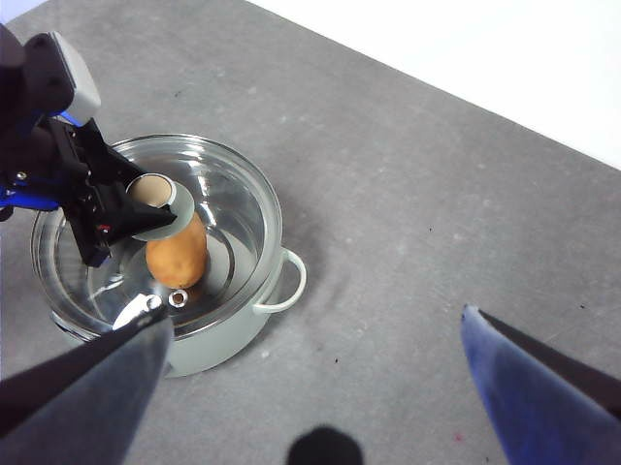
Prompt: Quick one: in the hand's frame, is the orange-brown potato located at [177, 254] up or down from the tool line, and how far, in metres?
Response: 0.114 metres down

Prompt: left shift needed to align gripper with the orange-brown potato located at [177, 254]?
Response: yes

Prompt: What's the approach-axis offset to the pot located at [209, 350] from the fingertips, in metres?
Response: roughly 0.244 metres

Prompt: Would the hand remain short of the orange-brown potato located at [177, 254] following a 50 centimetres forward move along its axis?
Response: no

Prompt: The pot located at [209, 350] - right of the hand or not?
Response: no

